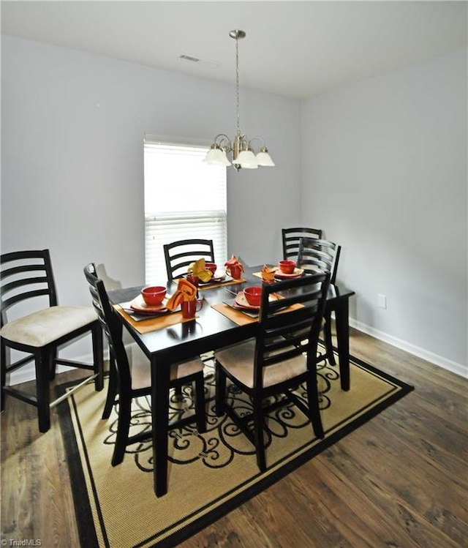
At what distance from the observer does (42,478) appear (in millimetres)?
1770

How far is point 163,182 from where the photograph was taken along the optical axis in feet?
10.3

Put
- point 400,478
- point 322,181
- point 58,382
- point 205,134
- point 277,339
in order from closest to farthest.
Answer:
point 400,478 < point 277,339 < point 58,382 < point 205,134 < point 322,181

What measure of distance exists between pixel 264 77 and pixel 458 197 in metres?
2.01

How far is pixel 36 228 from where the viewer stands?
2604 millimetres

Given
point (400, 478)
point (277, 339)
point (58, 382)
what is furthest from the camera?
point (58, 382)

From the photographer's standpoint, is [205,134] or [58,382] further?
[205,134]

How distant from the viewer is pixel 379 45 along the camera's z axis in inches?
99.2

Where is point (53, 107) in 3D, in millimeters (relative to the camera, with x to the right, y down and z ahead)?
(-1377, -1269, 2555)

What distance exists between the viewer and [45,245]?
266 centimetres

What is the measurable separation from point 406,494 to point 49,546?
65.8 inches

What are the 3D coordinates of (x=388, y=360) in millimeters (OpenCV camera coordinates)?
(1386, 773, 3008)

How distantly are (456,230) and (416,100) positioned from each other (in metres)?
1.17

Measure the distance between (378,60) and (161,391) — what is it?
120 inches

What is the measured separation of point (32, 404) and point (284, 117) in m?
3.65

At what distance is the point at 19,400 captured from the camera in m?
2.42

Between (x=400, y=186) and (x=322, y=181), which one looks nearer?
(x=400, y=186)

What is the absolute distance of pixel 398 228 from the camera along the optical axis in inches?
125

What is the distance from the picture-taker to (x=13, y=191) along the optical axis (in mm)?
2480

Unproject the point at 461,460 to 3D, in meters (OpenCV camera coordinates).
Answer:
(1.28, 1.05, 1.89)

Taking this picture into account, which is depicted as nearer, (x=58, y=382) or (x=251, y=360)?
(x=251, y=360)

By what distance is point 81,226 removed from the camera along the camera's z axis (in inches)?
109

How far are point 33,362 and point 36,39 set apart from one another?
7.98ft
